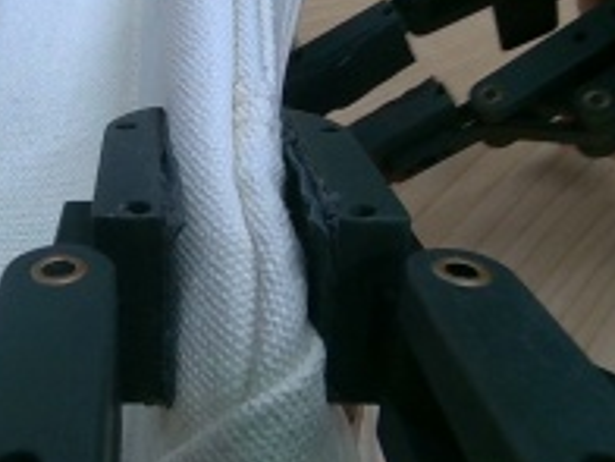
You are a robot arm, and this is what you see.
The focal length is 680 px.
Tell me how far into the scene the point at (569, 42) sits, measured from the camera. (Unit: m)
Approx. 0.172 metres
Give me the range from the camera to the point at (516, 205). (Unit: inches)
Approx. 10.3 inches
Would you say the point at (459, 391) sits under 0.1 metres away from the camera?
Yes
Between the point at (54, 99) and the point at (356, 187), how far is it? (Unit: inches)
Approx. 5.4 inches
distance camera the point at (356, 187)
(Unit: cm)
Approx. 9.0 centimetres
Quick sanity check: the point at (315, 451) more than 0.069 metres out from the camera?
Yes
